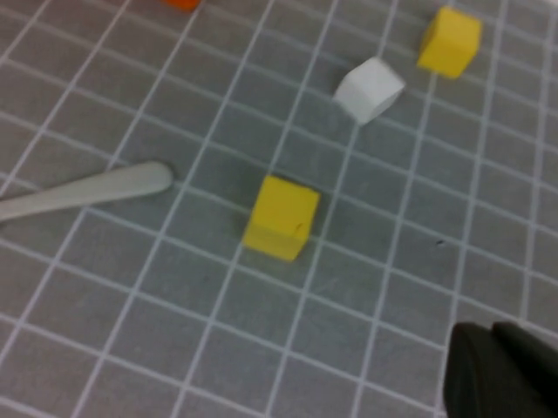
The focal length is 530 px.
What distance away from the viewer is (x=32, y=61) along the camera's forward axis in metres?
0.35

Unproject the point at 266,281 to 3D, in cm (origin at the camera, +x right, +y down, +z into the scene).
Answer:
(-0.7, 3.8, 32.8)

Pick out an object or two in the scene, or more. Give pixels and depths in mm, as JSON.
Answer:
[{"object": "yellow cube", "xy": [281, 219], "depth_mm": 308}]

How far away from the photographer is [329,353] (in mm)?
319

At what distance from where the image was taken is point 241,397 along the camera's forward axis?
0.977 feet

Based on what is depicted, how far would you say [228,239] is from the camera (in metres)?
0.33

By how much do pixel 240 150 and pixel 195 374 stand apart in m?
0.15

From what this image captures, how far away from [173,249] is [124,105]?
0.11m

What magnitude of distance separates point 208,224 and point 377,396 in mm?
146

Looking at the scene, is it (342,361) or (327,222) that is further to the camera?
(327,222)

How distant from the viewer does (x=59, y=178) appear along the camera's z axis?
12.78 inches

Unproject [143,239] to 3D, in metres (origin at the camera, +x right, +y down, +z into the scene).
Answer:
(-0.082, 0.011, 0.321)

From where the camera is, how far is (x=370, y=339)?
32.8 cm

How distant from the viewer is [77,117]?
344 mm

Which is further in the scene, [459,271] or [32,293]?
[459,271]

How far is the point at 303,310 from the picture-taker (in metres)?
0.33

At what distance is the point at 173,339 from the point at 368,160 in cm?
18.6

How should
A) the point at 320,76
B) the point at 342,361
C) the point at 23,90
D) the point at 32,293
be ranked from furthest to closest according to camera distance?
the point at 320,76, the point at 23,90, the point at 342,361, the point at 32,293
